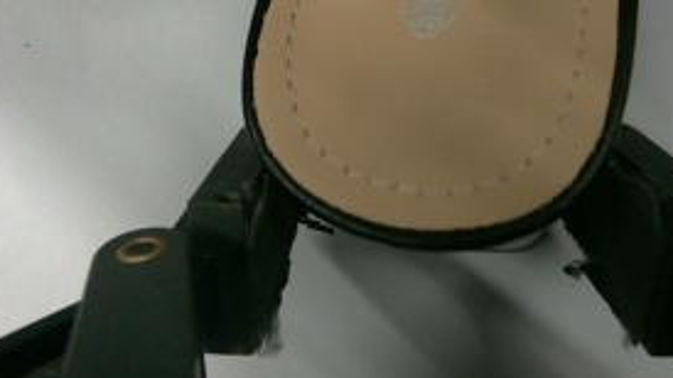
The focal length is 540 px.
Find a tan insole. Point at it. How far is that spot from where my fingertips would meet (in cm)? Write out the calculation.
Where the fingertips would meet: at (427, 148), depth: about 11.2 cm
Tan insole: at (438, 57), depth: about 7.7 cm
Ahead = object depth - fingertip depth = 7.7 - 11.2 = -3.5 cm
Right of the fingertips: about -0.1 cm
Down from the fingertips: about -1.5 cm
Straight-line distance = sqrt(ahead^2 + right^2 + down^2) = sqrt((-3.5)^2 + (-0.1)^2 + (-1.5)^2) = 3.8 cm
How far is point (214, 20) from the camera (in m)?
0.136
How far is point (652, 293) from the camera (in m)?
0.066
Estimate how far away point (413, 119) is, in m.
0.074
